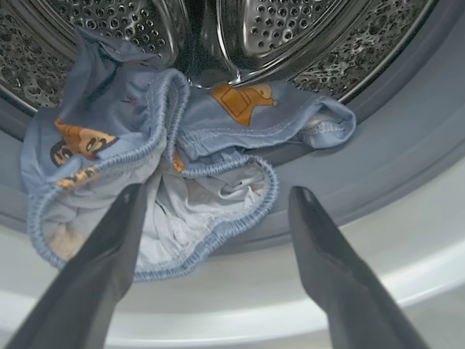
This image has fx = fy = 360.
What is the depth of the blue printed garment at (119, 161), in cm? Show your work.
Actual size ≈ 15.3 cm
Edges: (24, 136), (274, 202)
Apparent size = √((274 - 24)² + (202 - 136)²) = 259 px
Distance from the camera = focal length × actual size / apparent size = 360 × 15.3 / 259 = 21.3 cm
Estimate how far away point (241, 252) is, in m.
0.232
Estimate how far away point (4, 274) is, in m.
0.227
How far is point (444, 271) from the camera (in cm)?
23.0
